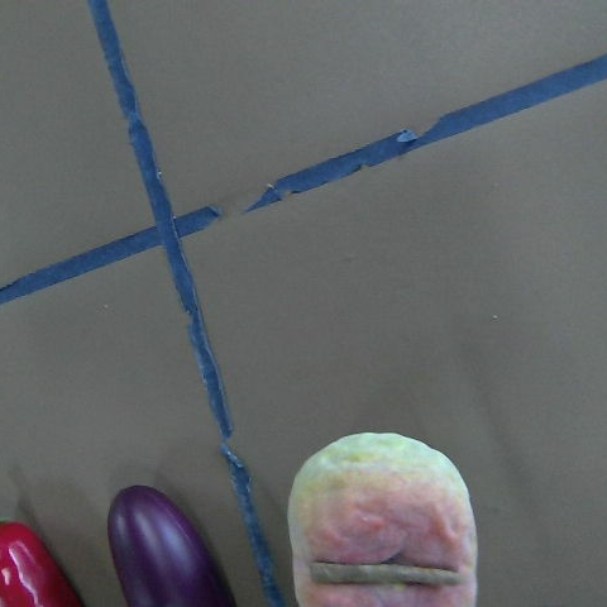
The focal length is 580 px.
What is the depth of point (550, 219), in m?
0.254
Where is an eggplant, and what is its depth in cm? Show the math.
Position in the image: (165, 565)
Edges: (115, 568), (201, 540)
Size in pixels = √((201 - 115)² + (568 - 540)²) = 90 px
Actual size ≈ 4.1 cm
Depth = focal length · actual size / size in pixels = 580 · 4.1 / 90 = 26.4 cm
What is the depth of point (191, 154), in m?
0.291
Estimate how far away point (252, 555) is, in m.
0.279
